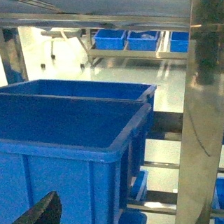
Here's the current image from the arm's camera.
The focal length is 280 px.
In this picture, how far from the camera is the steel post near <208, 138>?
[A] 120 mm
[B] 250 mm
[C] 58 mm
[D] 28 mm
B
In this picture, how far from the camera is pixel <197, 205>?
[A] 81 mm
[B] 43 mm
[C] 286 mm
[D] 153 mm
C
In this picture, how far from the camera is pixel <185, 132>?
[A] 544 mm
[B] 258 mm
B
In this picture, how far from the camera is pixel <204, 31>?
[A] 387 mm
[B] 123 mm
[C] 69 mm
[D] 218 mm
D
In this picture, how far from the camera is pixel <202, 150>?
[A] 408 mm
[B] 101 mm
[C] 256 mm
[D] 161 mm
C
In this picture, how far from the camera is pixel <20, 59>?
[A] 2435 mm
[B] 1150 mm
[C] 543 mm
B
